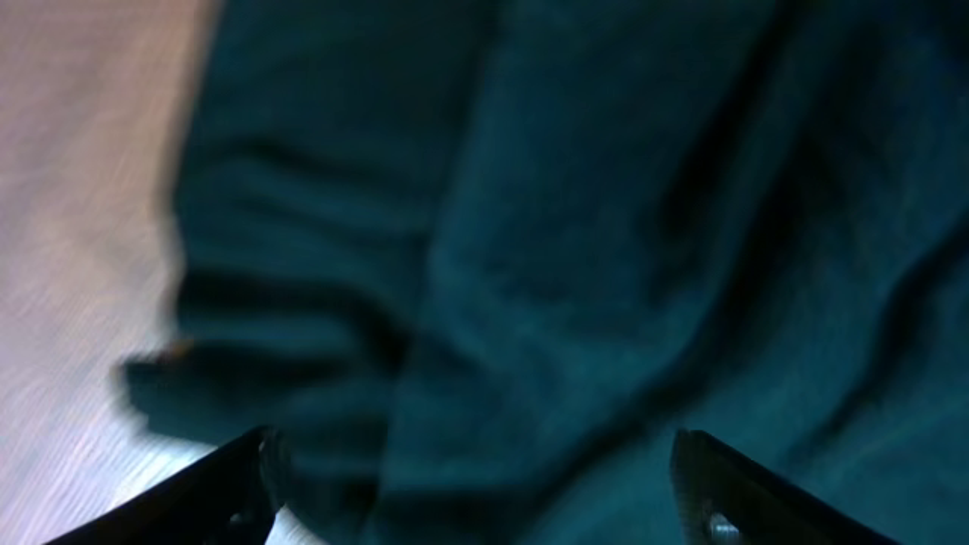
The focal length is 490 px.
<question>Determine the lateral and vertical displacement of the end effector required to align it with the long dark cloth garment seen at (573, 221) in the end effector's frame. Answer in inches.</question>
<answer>Go 1.1 inches right and 0.8 inches up.</answer>
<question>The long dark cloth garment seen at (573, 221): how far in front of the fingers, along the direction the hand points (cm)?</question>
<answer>7.5 centimeters in the pointing direction.</answer>
